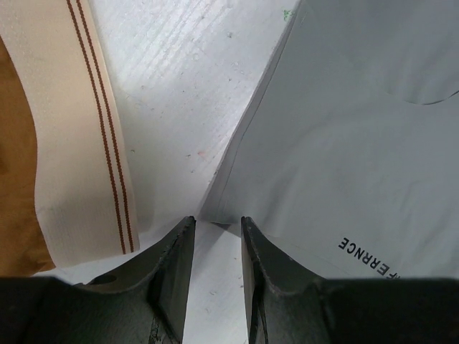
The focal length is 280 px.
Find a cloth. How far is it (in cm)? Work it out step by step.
Location: (82, 196)
Endpoints: (4, 136), (119, 124)
Apparent size = √((119 - 4)² + (136 - 124)²) = 116 px
True size ≈ 4.9 cm
Depth = focal length × true size / apparent size = 280 × 4.9 / 116 = 11.8 cm
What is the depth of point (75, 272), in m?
0.14
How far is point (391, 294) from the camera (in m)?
0.03
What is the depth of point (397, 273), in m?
0.21
